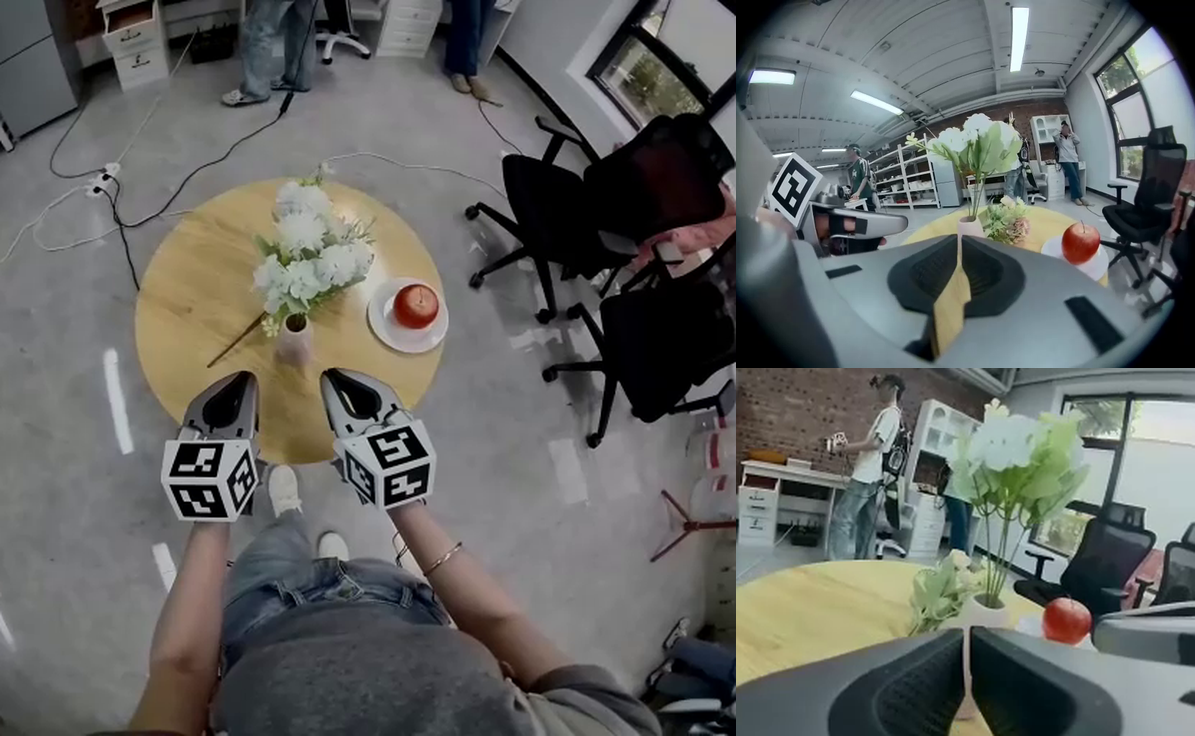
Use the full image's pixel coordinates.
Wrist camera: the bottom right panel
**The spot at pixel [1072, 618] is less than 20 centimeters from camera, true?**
No.

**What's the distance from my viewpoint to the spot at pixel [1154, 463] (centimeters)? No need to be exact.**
Approximately 208 centimeters.

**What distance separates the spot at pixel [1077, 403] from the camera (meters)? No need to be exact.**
Approximately 2.66 meters.

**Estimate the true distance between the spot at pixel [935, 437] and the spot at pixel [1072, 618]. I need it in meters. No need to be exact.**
Approximately 2.87 meters.

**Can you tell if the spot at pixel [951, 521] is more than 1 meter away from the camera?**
Yes.

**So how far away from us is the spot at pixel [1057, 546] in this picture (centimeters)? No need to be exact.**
Approximately 304 centimeters.

